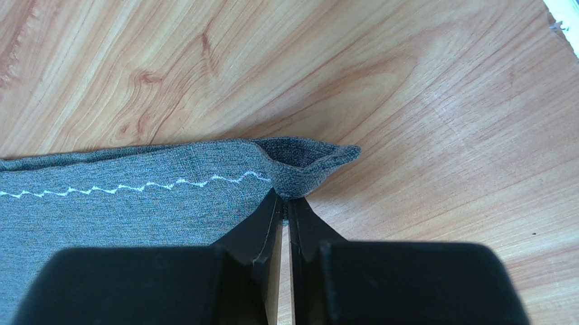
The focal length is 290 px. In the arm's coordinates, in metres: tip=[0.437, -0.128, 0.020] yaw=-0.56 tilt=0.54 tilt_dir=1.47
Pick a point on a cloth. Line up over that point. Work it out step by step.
Cloth: pixel (155, 195)
Going straight down, the gripper lands at: (285, 192)
Error right in the image ≈ -0.080 m
Error up in the image ≈ -0.012 m
Image right, in the arm's axes = (cos(yaw), sin(yaw)) = (cos(-0.56), sin(-0.56)) = (0.847, -0.531)
Image up, in the arm's axes = (-sin(yaw), cos(yaw)) = (0.531, 0.847)
Move = error right × image right + error up × image up = -0.080 × (0.847, -0.531) + (-0.012) × (0.531, 0.847) = (-0.074, 0.032) m
New position = tip + move = (0.437, -0.128) + (-0.074, 0.032) = (0.363, -0.096) m
Length of the move = √((-0.074)² + 0.032²) = 0.081 m
Lined up already (within 0.02 m)? 0.081 ≥ 0.02, so no
